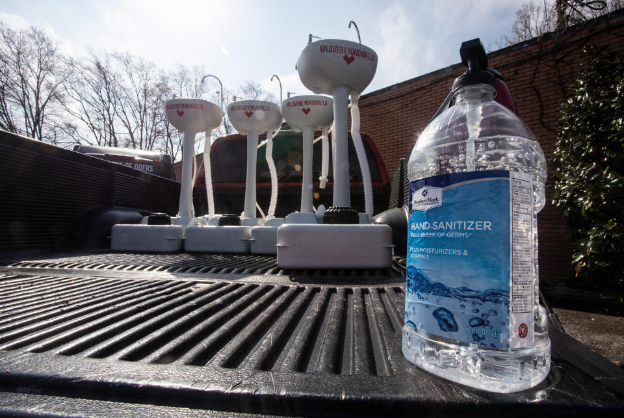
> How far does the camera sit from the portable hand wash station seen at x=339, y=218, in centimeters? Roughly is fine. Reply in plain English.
I'd estimate 143 cm.
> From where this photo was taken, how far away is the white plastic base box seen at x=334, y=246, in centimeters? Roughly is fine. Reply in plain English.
The white plastic base box seen at x=334, y=246 sits about 136 cm away.
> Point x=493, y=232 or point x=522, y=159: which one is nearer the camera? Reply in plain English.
Point x=493, y=232 is closer.
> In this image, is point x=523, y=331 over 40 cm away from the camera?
Yep
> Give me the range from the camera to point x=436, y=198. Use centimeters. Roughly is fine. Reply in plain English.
Close to 66 cm.
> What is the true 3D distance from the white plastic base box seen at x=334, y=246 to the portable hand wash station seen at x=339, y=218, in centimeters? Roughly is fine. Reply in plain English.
Around 12 cm.
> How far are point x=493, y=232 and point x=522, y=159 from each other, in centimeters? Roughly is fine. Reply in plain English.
Just about 30 cm.
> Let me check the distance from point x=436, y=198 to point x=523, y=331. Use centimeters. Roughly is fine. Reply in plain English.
Best guess: 25 cm.
